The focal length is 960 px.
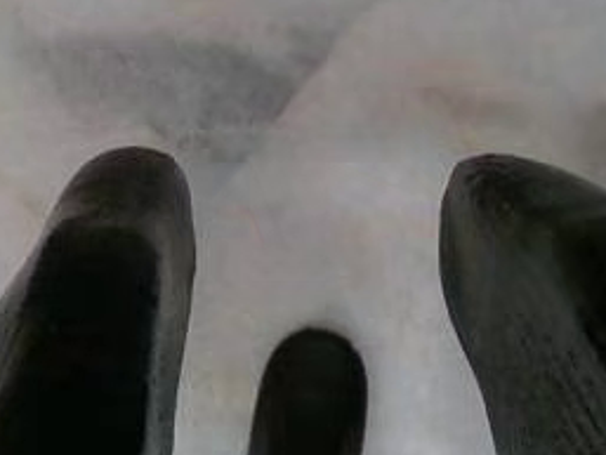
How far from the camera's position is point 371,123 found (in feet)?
2.15

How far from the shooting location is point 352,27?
656 millimetres

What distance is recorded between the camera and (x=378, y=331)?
655 mm

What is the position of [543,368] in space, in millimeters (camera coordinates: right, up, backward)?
(18, -11, -79)

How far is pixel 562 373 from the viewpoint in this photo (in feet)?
0.25

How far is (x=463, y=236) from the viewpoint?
0.10 meters

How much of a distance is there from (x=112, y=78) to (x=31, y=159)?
0.267ft

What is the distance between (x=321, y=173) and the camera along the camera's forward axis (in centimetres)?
65.7

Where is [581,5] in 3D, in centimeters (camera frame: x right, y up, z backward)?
(18.5, 15.0, -65.5)

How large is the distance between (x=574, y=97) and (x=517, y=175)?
585 mm

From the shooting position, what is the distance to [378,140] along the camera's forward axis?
2.152 feet

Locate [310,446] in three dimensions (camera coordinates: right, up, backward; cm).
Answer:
(0.2, -13.8, -62.9)

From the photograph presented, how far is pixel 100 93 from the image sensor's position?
659 mm

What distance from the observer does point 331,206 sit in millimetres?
657
